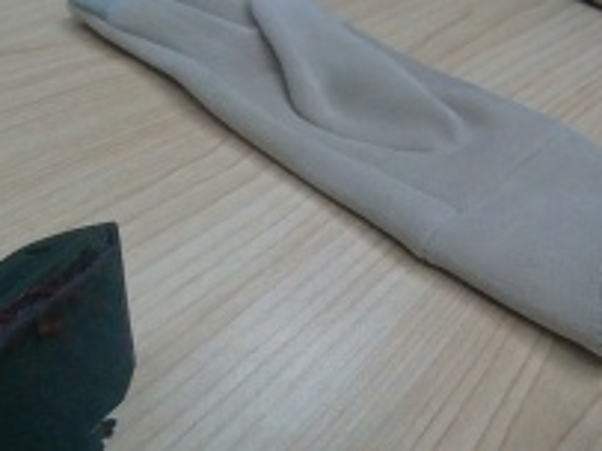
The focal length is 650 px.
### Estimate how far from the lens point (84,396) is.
0.081 m or so.

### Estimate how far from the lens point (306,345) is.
0.157 m or so.

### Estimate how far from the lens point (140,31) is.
0.253 m or so.

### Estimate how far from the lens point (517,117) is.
0.223 m or so.

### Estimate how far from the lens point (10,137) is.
0.213 m or so.

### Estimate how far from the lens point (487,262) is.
0.174 m or so.

